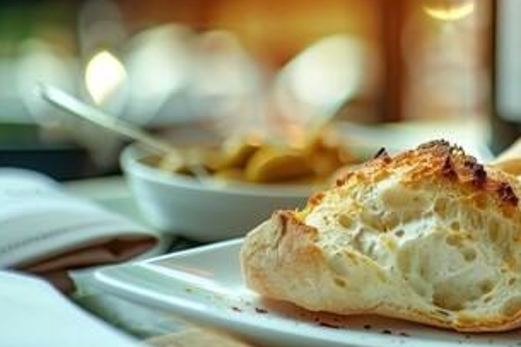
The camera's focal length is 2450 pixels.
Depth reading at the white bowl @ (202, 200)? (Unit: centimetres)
102.9 cm.
